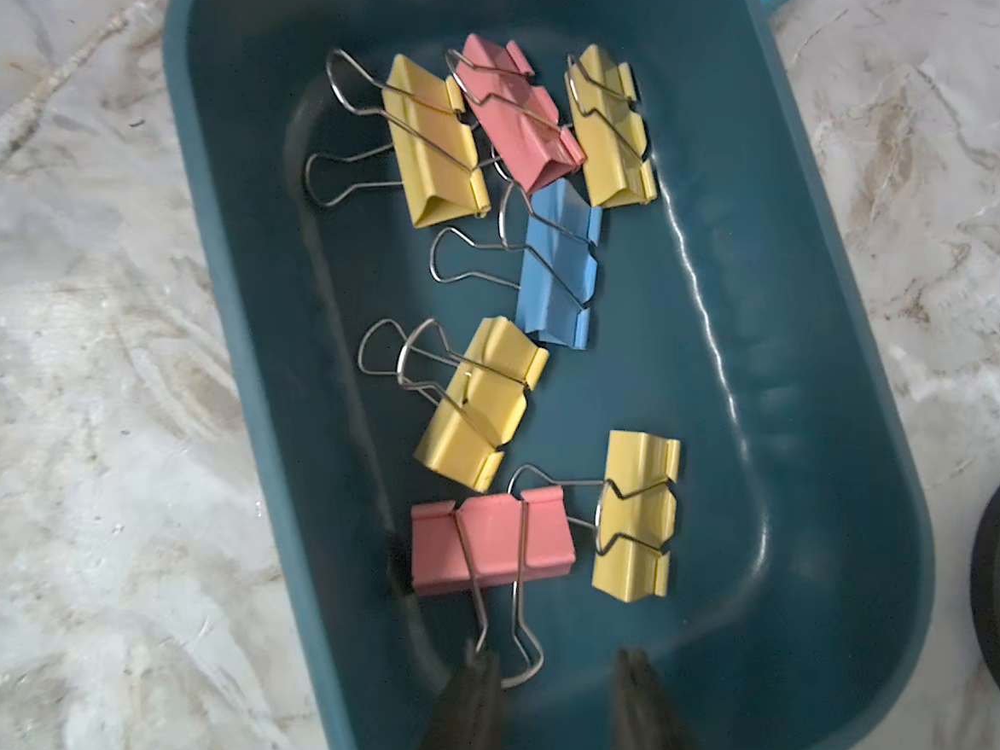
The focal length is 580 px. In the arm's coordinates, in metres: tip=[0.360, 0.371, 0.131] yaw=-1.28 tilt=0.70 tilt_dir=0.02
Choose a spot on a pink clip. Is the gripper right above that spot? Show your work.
Pink clip: at (497, 543)
Spot straight below the gripper: (498, 585)
Offset right in the image: about -0.001 m
Offset up in the image: about 0.012 m
Image right, in the arm's axes = (cos(yaw), sin(yaw)) = (cos(-1.28), sin(-1.28)) = (0.287, -0.958)
Image up, in the arm's axes = (-sin(yaw), cos(yaw)) = (0.958, 0.287)
Move = offset right * image right + offset up * image up = -0.001 * (0.287, -0.958) + 0.012 * (0.958, 0.287) = (0.011, 0.004) m
Target = tip + move = (0.360, 0.371) + (0.011, 0.004) = (0.371, 0.375) m
Distance to move = sqrt(0.011^2 + 0.004^2) = 0.012 m
Lined up (within 0.02 m)? 0.012 < 0.02, so yes
